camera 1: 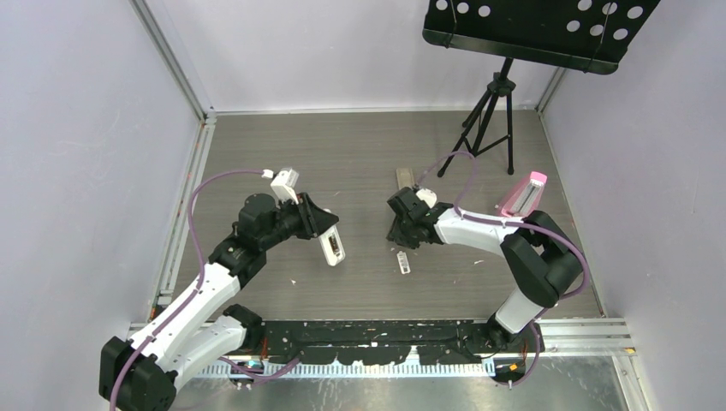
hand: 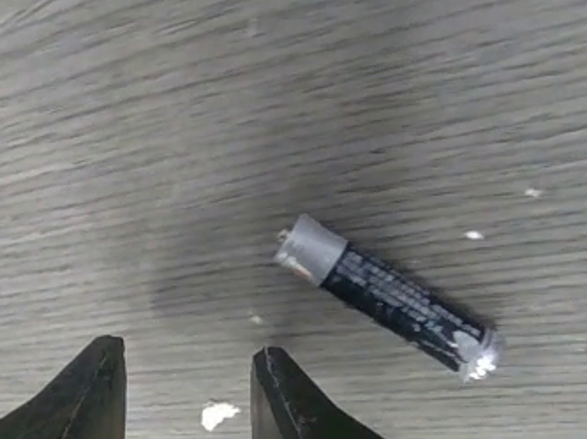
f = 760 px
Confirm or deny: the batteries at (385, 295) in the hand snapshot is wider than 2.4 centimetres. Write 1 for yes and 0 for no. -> 0
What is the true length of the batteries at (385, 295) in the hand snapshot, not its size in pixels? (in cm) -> I make the batteries at (385, 295) in the hand snapshot about 4.5 centimetres.
